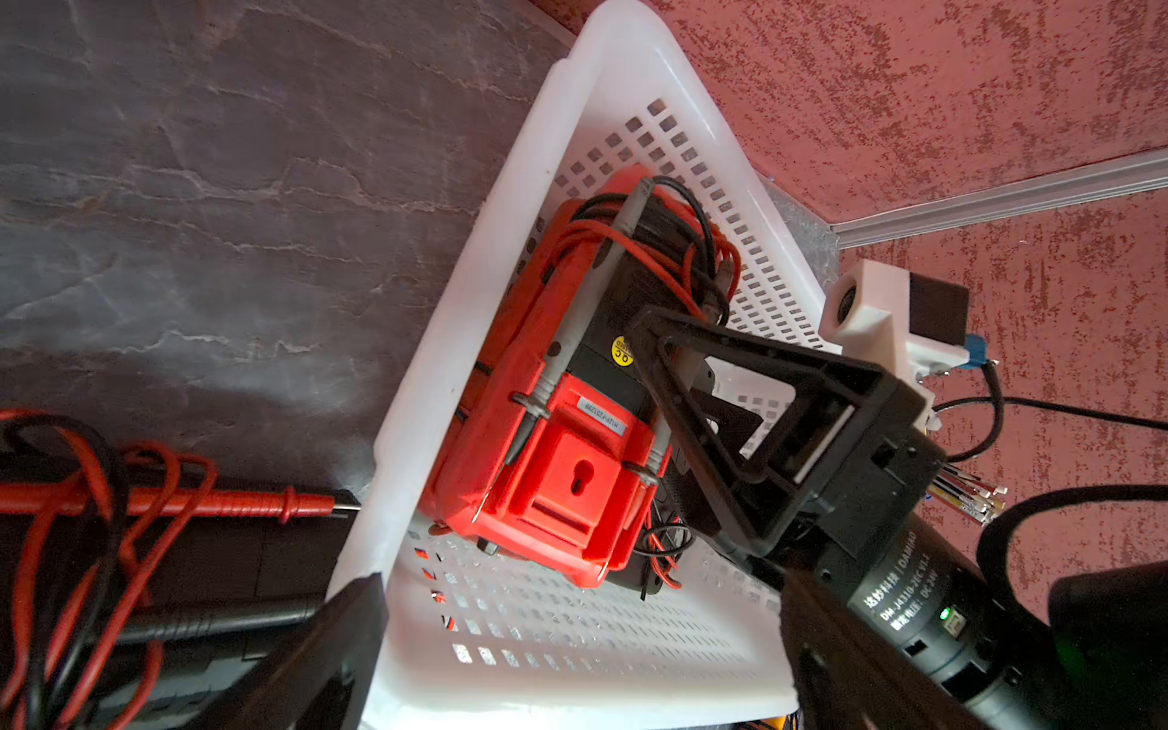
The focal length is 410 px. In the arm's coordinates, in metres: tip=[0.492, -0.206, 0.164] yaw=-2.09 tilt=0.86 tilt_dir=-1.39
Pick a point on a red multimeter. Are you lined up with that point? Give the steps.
Red multimeter: pixel (570, 468)
Spot straight below the gripper: (452, 519)
Gap right in the picture ≈ 0.039 m
Gap up in the picture ≈ 0.015 m
Picture right, in the arm's axes = (cos(yaw), sin(yaw)) = (cos(-2.09), sin(-2.09)) = (-0.496, -0.868)
Picture up, in the arm's axes = (-sin(yaw), cos(yaw)) = (0.868, -0.496)
Move = gap right * picture right + gap up * picture up = 0.039 * (-0.496, -0.868) + 0.015 * (0.868, -0.496) = (-0.006, -0.041) m
Target = tip + move = (0.492, -0.206) + (-0.006, -0.041) = (0.486, -0.247) m
Length of the move = sqrt((-0.006)^2 + (-0.041)^2) = 0.041 m
Lined up (within 0.02 m)? 0.041 >= 0.02, so no
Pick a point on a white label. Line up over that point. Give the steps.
White label: pixel (600, 417)
Spot straight below the gripper: (452, 519)
Gap right in the picture ≈ 0.056 m
Gap up in the picture ≈ 0.032 m
Picture right, in the arm's axes = (cos(yaw), sin(yaw)) = (cos(-2.09), sin(-2.09)) = (-0.496, -0.868)
Picture up, in the arm's axes = (-sin(yaw), cos(yaw)) = (0.868, -0.496)
Move = gap right * picture right + gap up * picture up = 0.056 * (-0.496, -0.868) + 0.032 * (0.868, -0.496) = (0.000, -0.064) m
Target = tip + move = (0.492, -0.206) + (0.000, -0.064) = (0.492, -0.270) m
Length of the move = sqrt(0.000^2 + (-0.064)^2) = 0.064 m
Lined up to begin with (within 0.02 m)? 0.064 >= 0.02, so no
